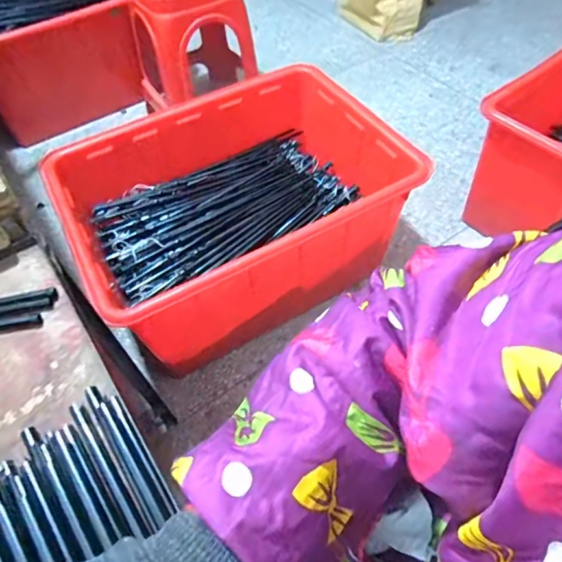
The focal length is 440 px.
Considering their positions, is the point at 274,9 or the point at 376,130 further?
the point at 274,9

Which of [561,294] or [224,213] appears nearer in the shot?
[561,294]

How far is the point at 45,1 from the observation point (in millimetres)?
1400

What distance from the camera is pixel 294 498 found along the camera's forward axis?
239 millimetres

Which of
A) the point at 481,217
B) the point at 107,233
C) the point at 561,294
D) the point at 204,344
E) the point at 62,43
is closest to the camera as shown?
the point at 561,294

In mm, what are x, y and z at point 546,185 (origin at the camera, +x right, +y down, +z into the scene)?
(638, -229, 1054)

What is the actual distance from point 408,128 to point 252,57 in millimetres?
607

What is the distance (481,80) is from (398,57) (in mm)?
372

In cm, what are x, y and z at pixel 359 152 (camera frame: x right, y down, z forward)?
(19.1, -31.2, 106.1)

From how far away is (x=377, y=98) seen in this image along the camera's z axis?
67.44 inches

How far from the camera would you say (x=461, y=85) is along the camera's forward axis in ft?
5.685

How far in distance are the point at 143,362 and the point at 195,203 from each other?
426mm

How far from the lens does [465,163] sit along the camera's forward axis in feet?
4.782

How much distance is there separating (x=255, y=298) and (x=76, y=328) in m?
0.574

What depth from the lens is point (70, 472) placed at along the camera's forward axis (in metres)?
0.354

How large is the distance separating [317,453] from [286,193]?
95.7 centimetres

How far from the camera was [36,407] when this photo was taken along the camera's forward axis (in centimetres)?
40.1

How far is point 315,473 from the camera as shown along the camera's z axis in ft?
0.802

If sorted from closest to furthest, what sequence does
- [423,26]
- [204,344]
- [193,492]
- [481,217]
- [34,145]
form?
[193,492]
[204,344]
[481,217]
[34,145]
[423,26]

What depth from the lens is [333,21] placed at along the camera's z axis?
6.793 feet

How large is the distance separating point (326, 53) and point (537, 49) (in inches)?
34.70

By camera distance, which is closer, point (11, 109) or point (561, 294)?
point (561, 294)

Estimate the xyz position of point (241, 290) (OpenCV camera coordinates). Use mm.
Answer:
(-90, 21, 986)
